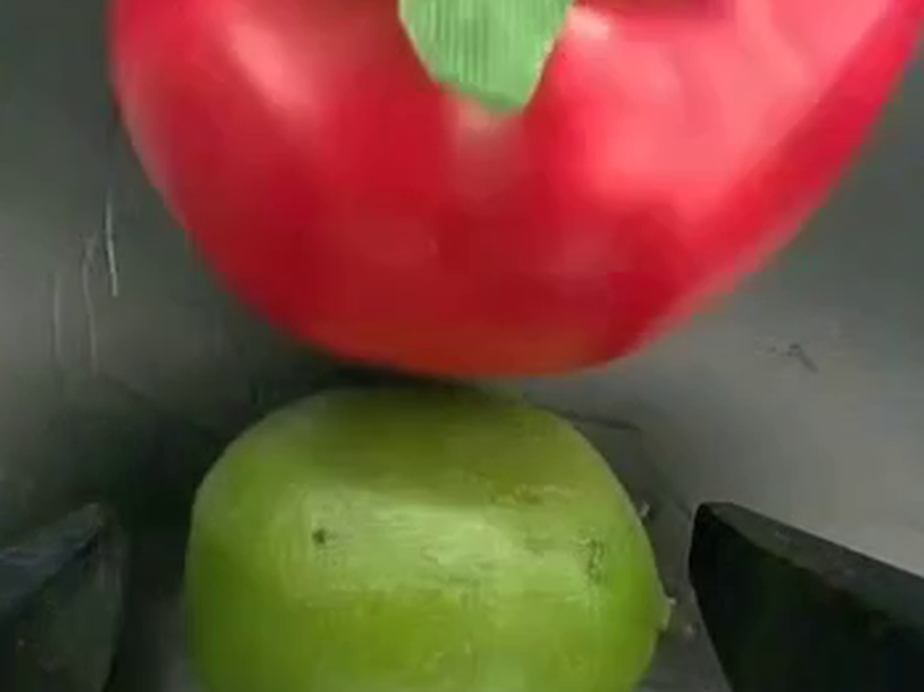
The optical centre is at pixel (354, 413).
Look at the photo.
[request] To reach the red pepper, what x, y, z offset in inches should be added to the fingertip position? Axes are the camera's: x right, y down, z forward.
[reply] (-0.1, -1.3, -1.8)
